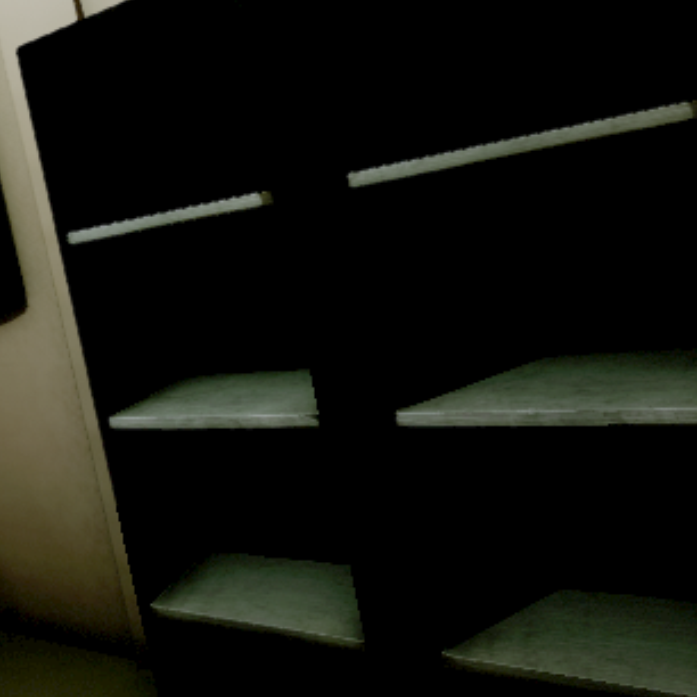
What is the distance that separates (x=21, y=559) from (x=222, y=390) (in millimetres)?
1258

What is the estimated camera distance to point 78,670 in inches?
88.6

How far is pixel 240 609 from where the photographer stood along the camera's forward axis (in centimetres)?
158

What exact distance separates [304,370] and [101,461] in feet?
2.58

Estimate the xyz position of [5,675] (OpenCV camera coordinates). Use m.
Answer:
(-1.07, 0.99, 2.27)

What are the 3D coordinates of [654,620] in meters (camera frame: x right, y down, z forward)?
(0.48, 0.43, 1.38)

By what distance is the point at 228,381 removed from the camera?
1.67 metres

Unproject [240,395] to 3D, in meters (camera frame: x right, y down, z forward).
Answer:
(-0.24, 0.09, 1.54)

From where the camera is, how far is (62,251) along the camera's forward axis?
1464mm

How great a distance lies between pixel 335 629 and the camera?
1.47m

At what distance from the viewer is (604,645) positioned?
1.33 meters

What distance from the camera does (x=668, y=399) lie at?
1.13 m

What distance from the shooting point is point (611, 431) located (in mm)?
1467

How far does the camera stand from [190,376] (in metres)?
1.78
